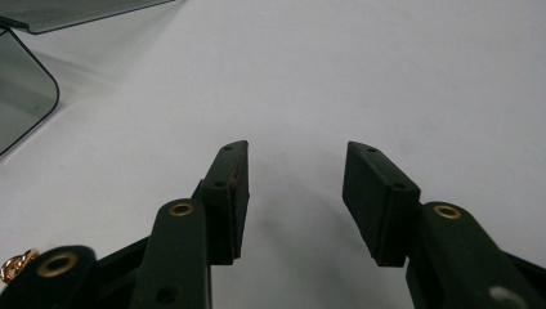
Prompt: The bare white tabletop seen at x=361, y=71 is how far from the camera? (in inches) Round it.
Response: 6 in.

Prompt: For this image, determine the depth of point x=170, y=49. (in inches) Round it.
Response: 7 in.

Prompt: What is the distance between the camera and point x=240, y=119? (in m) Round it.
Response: 0.15 m.

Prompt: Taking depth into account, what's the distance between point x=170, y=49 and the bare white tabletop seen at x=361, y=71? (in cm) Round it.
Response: 13 cm.

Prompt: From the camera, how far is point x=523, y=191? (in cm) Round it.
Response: 11 cm.

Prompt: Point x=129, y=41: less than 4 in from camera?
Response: No.

